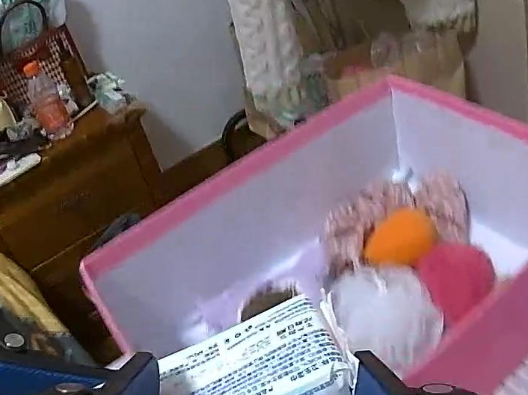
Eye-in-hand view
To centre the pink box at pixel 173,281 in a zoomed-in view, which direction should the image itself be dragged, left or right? right
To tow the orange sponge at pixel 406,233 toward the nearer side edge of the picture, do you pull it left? no
